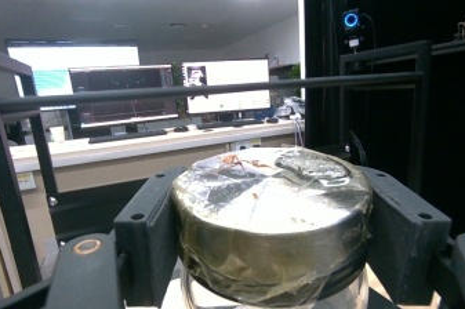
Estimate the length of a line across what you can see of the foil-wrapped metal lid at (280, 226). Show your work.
Actual size ≈ 4.8 cm
Edge pixels: (180, 226), (366, 226)
Apparent size = 366 − 180 = 186 px
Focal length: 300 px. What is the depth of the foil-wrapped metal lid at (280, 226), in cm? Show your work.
Depth = focal length × actual size ÷ apparent size = 300 × 4.8 ÷ 186 = 7.7 cm
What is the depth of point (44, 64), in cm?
387.7
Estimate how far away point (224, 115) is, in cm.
192.0
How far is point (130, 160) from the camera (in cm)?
144.1
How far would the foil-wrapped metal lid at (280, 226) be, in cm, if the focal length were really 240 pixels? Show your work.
Depth = focal length × actual size ÷ apparent size = 240 × 4.8 ÷ 186 = 6.2 cm
